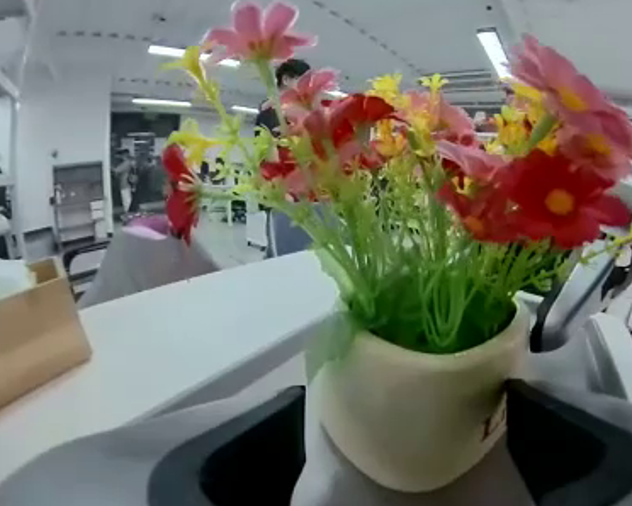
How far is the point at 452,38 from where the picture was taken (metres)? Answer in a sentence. The point at 452,38 sits 2.36 m from the camera.
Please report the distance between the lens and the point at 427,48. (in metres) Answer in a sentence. The depth of the point at 427,48 is 2.76 m.
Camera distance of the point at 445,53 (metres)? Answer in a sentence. Seen from the camera, the point at 445,53 lies at a depth of 2.75 m.
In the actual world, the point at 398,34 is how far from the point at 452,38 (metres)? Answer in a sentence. A straight line from the point at 398,34 to the point at 452,38 would be 0.69 m long.
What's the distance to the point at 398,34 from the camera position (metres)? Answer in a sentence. The photo places the point at 398,34 at a depth of 2.63 m.
